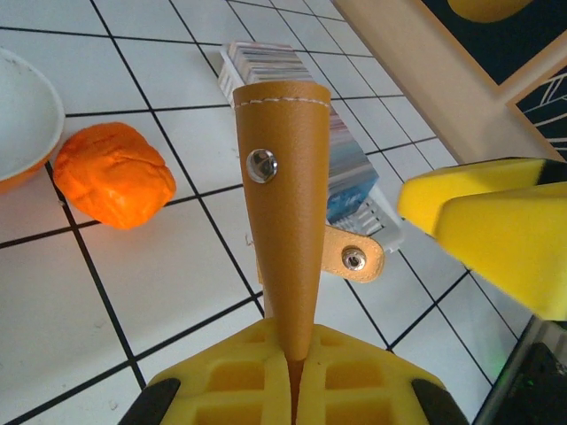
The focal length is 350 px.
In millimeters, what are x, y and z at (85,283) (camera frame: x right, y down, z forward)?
(-128, 45, 227)

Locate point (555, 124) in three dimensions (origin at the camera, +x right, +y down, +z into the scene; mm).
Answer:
(437, -144, 554)

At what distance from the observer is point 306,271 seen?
70 millimetres

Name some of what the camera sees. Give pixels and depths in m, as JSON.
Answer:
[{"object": "card holder", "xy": [266, 62], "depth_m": 0.364}, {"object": "tan-orange leather wallet", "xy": [288, 204], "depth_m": 0.067}]

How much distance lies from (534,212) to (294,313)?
6.8 cm

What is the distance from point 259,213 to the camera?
0.230 ft

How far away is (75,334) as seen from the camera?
0.21 meters

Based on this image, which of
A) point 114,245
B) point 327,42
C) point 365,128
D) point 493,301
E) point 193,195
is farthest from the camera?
point 327,42

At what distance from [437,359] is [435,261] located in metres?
0.12

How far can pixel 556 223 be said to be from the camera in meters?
0.09

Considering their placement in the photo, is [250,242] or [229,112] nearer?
[250,242]

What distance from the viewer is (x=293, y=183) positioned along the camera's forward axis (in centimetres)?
6.7

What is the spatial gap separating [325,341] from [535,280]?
0.06 meters

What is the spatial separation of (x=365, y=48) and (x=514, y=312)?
1.712ft

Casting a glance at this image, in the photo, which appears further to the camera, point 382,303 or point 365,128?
point 365,128

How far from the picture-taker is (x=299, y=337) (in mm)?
72

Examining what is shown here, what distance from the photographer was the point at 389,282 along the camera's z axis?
37.0 centimetres

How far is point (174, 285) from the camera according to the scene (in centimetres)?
25.6
